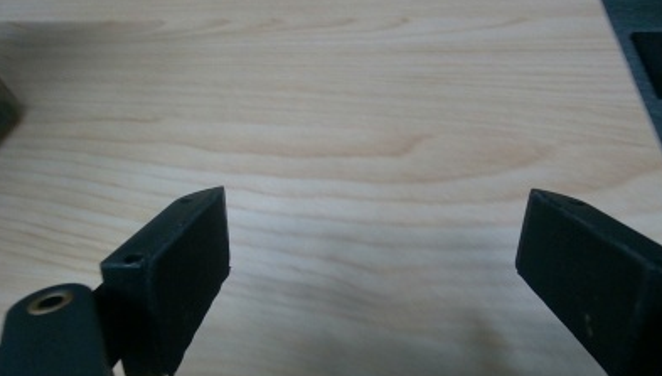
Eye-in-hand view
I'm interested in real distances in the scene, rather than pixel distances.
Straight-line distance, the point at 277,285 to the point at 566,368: 9.2 cm.
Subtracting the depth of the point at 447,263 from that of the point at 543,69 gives 5.2 cm.
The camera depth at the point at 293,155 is 16.4 cm.
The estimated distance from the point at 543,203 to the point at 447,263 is 4.8 cm.
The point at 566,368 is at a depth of 10.2 cm.
